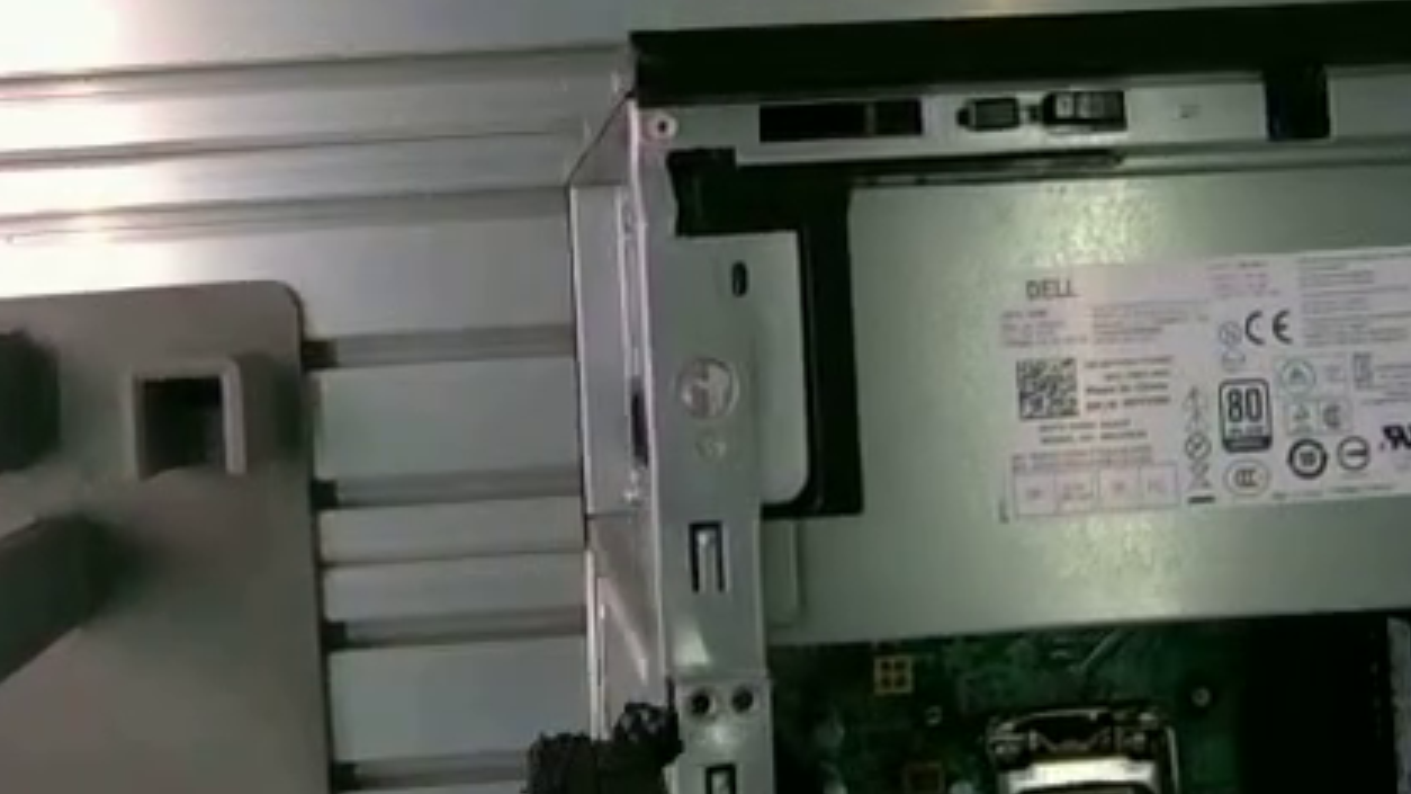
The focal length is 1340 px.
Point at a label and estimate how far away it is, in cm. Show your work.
Pixel: (1254, 380)
Edges: (1214, 261), (1230, 504)
Span in pixels = sqrt((1230 - 1214)^2 + (504 - 261)^2) = 244 px
True span ≈ 4.1 cm
Distance from the camera = focal length * true span / span in pixels = 1340 * 4.1 / 244 = 22.5 cm
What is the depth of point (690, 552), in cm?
21.0
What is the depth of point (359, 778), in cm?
37.7
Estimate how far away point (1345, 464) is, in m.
0.226
